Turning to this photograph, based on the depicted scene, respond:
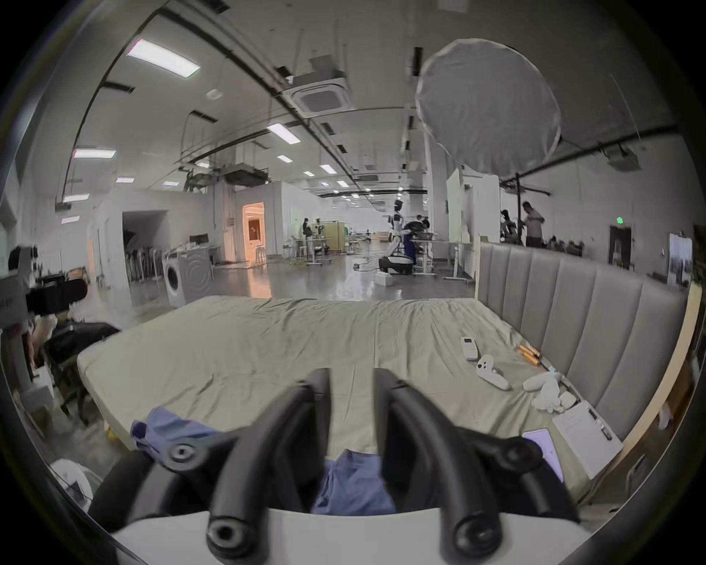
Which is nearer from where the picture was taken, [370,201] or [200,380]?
[200,380]

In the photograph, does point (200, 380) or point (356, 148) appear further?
point (356, 148)

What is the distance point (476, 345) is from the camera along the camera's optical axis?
2.153 feet

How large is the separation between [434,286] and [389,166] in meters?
6.172

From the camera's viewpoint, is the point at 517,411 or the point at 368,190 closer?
the point at 517,411

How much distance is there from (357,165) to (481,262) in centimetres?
817.0

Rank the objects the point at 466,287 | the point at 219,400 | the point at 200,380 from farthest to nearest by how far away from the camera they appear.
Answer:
1. the point at 466,287
2. the point at 200,380
3. the point at 219,400

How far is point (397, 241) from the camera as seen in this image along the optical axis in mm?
4161

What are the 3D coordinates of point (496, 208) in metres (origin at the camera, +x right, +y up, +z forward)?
(1.883, 0.982, 2.213)

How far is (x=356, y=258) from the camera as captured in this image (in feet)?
22.001

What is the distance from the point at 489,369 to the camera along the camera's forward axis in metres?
0.475

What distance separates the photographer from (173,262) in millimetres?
2125

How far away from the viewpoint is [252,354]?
0.660m

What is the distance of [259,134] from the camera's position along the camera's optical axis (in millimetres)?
4110

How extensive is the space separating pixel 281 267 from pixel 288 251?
5.010ft

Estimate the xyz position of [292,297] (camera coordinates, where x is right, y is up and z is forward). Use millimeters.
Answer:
(-933, -219, 3110)

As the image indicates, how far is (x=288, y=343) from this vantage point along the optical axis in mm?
747

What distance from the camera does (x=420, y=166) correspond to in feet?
21.920

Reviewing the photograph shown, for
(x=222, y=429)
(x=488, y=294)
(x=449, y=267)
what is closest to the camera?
(x=222, y=429)

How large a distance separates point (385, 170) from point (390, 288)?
6230mm

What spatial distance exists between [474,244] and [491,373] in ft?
11.300

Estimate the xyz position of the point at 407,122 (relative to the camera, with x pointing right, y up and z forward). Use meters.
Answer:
(1.732, 5.121, 5.243)

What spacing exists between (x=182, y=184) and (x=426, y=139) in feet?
28.768
